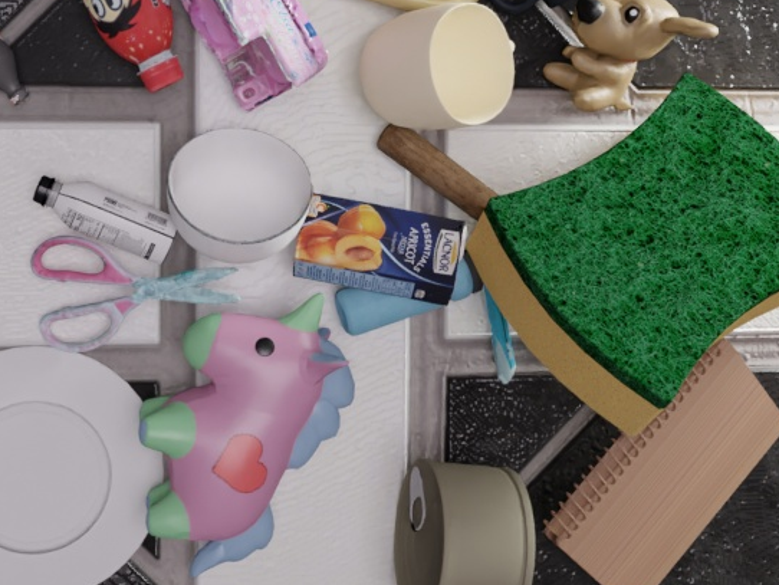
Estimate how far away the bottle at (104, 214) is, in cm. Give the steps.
Opposite edges: (35, 188), (172, 243)
Real size across the line of sight ≈ 11.8 cm
Size in pixels = √((172 - 35)² + (243 - 188)²) = 148 px
Focal length ≈ 1320 px
Distance = focal length · real size / size in pixels = 1320 · 11.8 / 148 = 105.2 cm
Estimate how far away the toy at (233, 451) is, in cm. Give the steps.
Opposite edges: (319, 293), (166, 539)
Real size across the line of sight ≈ 22.9 cm
Size in pixels = √((319 - 166)² + (539 - 293)²) = 290 px
Distance = focal length · real size / size in pixels = 1320 · 22.9 / 290 = 104.2 cm
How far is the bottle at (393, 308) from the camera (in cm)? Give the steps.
Opposite edges: (337, 315), (476, 283)
Real size across the line of sight ≈ 11.6 cm
Size in pixels = √((476 - 337)² + (315 - 283)²) = 143 px
Distance = focal length · real size / size in pixels = 1320 · 11.6 / 143 = 107.1 cm
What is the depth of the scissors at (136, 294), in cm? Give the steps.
Opposite edges: (31, 259), (237, 300)
Real size across the line of sight ≈ 16.6 cm
Size in pixels = √((237 - 31)² + (300 - 259)²) = 210 px
Distance = focal length · real size / size in pixels = 1320 · 16.6 / 210 = 104.3 cm
